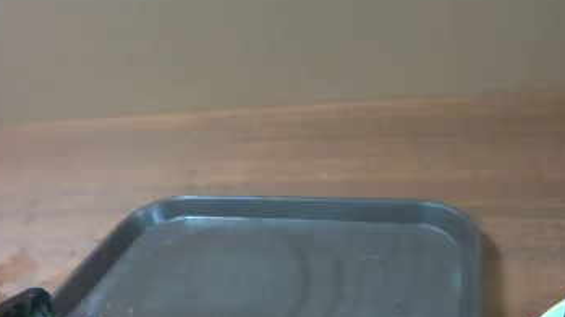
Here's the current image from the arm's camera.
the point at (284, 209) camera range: 44.7 centimeters
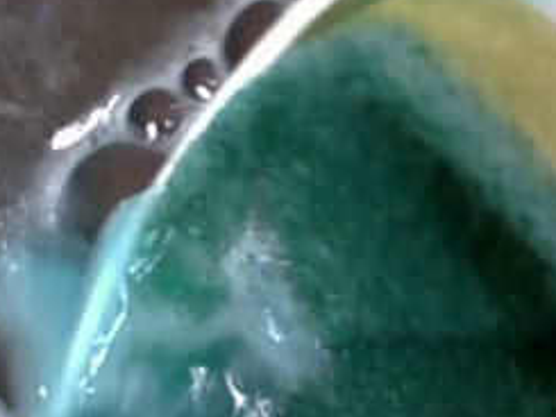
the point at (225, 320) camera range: 8.0 centimeters
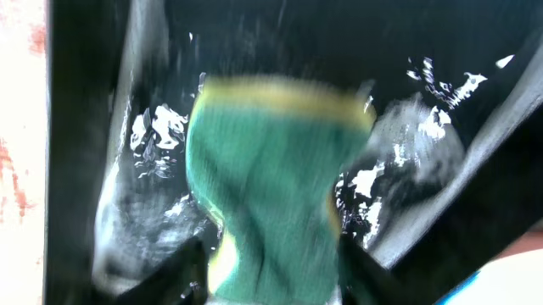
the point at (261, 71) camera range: 11.1 centimeters
